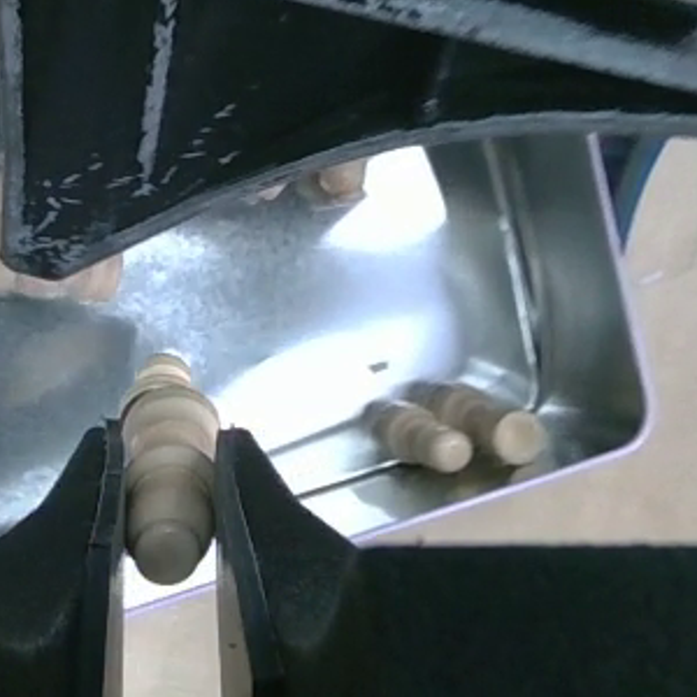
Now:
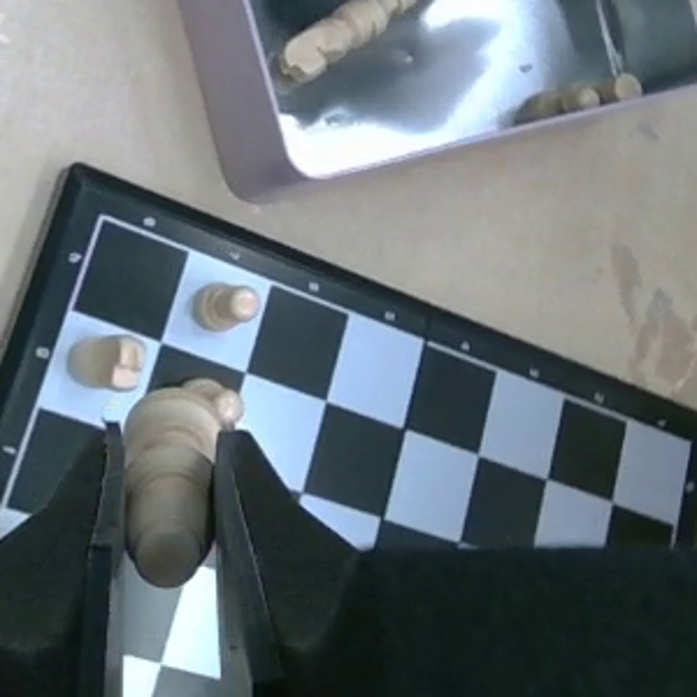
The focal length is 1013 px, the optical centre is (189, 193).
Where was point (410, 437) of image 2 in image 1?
out of view
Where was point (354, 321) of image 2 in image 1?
out of view
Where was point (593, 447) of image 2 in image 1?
out of view
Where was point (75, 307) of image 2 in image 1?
out of view
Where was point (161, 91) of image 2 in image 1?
out of view
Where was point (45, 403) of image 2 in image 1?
out of view
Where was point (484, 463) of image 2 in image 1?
out of view
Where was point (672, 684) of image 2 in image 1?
on the gripper
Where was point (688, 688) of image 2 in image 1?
on the gripper
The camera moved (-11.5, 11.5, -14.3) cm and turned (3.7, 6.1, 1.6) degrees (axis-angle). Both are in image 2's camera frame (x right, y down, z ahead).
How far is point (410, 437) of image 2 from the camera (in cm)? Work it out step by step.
Same point in image 1: out of view, so can't triangulate
Depth by eye: about 35.7 cm
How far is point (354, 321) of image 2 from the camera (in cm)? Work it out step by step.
Same point in image 1: out of view, so can't triangulate
Depth by eye: about 35.7 cm
